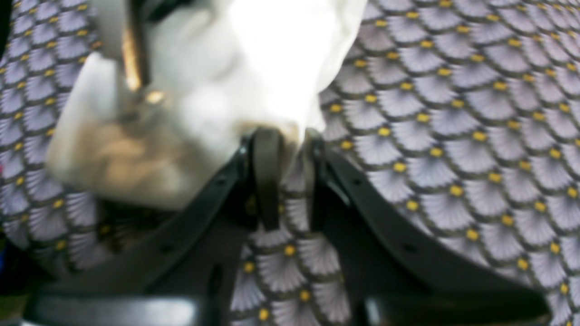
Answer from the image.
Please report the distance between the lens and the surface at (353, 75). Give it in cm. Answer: Maybe 18.1 centimetres.
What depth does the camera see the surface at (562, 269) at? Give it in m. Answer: Estimated at 0.153 metres.
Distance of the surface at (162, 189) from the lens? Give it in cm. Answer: I'd estimate 14.3 centimetres.
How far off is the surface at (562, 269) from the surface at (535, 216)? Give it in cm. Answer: approx 3.5 centimetres
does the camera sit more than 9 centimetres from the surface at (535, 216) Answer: Yes.
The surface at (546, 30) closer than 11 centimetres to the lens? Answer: No.
